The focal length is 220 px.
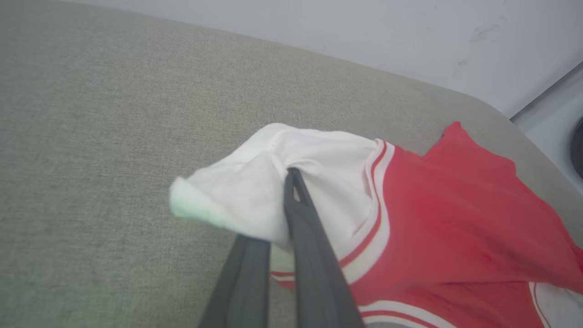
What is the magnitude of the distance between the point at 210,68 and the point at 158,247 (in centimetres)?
21.4

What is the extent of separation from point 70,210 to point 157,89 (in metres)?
0.14

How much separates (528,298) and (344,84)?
326mm

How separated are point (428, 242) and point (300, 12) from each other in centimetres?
55.8

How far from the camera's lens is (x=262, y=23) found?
54.6 centimetres

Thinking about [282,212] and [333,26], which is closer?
[282,212]

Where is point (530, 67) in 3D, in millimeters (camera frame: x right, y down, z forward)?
(836, -308, 741)

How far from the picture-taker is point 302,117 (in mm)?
261

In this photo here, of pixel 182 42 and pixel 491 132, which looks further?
pixel 491 132

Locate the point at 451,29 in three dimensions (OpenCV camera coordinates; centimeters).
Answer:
(45.4, -35.9, 62.0)

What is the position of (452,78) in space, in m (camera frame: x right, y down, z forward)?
(0.547, -0.263, 0.750)

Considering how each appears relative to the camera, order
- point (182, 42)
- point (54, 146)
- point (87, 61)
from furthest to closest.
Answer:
point (182, 42)
point (87, 61)
point (54, 146)

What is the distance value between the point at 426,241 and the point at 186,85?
0.942 feet

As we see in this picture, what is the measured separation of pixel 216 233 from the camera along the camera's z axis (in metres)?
0.16

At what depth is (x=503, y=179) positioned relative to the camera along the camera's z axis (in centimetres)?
30.5

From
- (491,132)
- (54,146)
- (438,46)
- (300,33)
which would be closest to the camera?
(54,146)

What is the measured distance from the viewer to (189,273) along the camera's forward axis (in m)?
0.14

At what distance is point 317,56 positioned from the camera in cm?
39.4

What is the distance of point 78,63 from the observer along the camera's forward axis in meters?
0.22

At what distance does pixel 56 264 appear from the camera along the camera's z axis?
0.12 metres

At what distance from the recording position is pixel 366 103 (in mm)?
327

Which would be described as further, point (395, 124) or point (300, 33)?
point (300, 33)

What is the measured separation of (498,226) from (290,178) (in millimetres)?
250
